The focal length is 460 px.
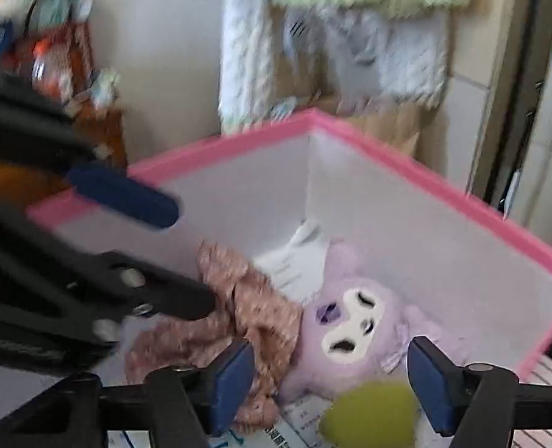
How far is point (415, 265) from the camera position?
25.4 cm

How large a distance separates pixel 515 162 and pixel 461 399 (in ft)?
3.24

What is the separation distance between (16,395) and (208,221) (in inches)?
6.33

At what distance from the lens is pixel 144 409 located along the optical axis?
0.10 meters

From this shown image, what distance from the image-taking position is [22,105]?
150mm

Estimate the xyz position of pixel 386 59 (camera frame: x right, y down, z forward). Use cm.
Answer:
(26.4, -40.8, 104.9)

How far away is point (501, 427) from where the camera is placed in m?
0.07

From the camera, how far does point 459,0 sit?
0.82 meters

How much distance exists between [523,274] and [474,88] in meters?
0.95

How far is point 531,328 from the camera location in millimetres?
194

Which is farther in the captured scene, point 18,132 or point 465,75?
point 465,75

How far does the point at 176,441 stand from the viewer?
0.234ft

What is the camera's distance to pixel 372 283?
0.27m

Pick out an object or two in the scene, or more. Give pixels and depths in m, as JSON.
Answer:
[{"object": "green soft ball", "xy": [370, 419], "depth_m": 0.196}, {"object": "purple plush toy", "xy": [347, 330], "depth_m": 0.236}, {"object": "pink floral cloth", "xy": [248, 311], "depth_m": 0.227}, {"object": "pink-rimmed white box", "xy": [426, 184], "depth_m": 0.230}]

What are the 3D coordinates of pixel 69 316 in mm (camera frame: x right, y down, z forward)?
(-51, 22, 101)

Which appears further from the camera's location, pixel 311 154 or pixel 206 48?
pixel 206 48

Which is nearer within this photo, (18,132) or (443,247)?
(18,132)

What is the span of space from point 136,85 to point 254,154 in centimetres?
117.2
